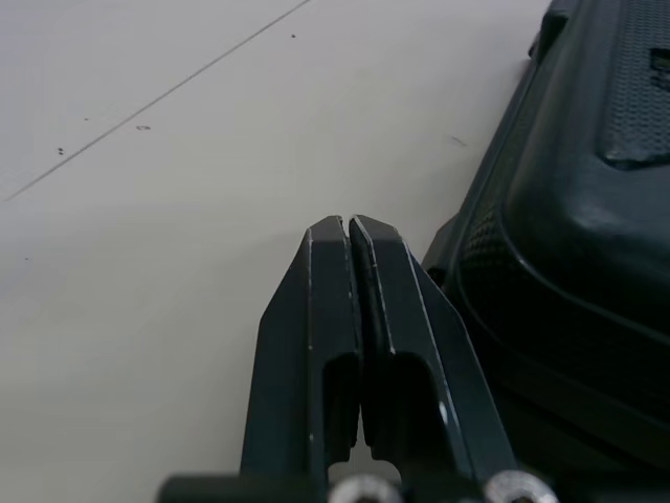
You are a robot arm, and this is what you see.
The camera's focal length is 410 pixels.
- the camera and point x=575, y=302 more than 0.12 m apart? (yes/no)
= No.
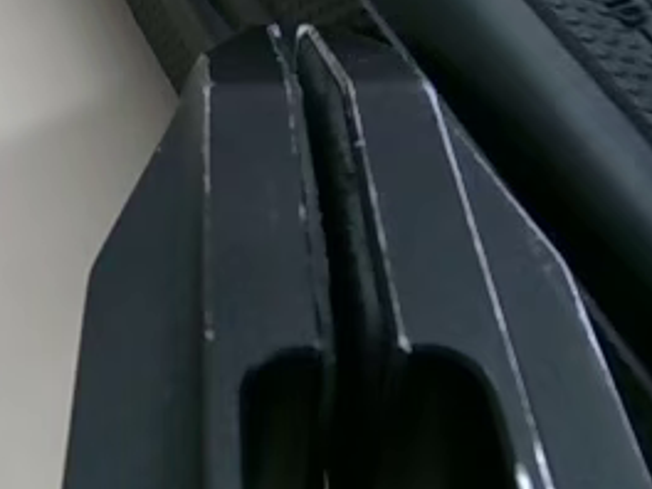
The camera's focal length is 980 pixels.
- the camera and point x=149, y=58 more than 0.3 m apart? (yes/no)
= No.
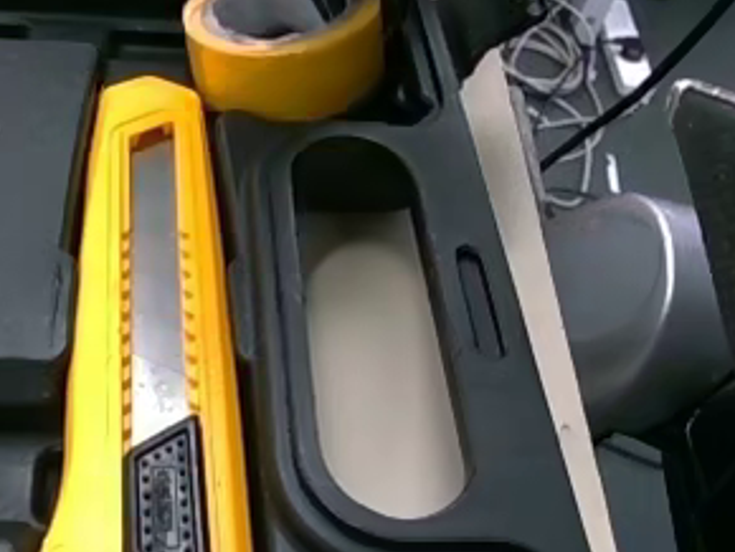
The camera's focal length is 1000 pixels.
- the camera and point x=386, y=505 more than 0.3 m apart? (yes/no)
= No.
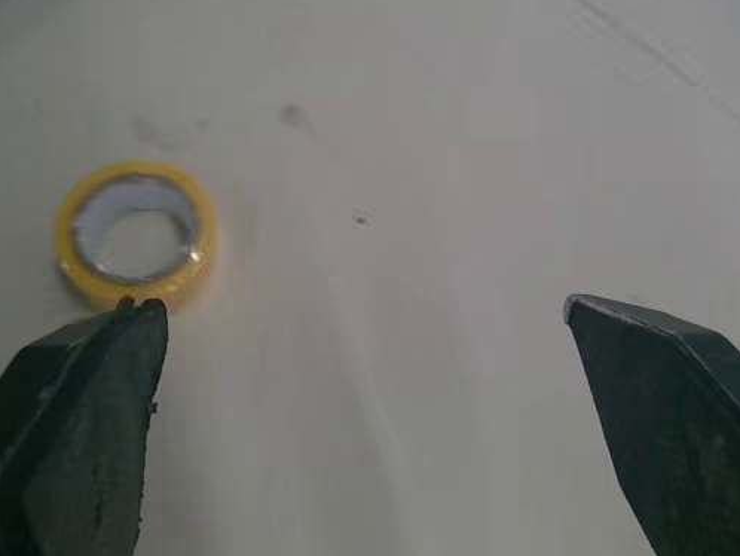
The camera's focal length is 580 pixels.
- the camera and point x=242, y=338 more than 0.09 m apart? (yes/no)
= Yes.
